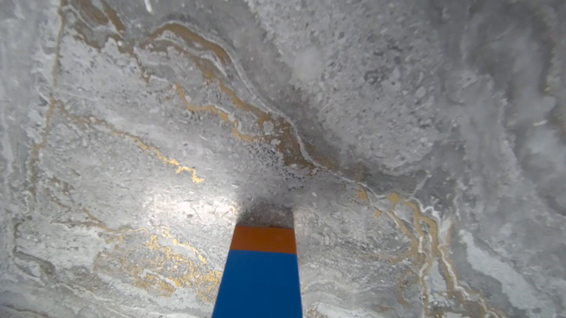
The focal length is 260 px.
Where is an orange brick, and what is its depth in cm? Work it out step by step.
Pixel: (263, 238)
Edge pixels: (232, 237), (295, 241)
Size in pixels = sqrt((295 - 232)**2 + (241 - 237)**2) = 63 px
Real size ~ 3.1 cm
Depth = focal length * real size / size in pixels = 260 * 3.1 / 63 = 12.8 cm
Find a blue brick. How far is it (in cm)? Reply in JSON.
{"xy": [256, 303], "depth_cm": 9.3}
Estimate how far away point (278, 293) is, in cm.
9.7
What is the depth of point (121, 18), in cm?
10.3
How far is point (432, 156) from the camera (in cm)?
11.7
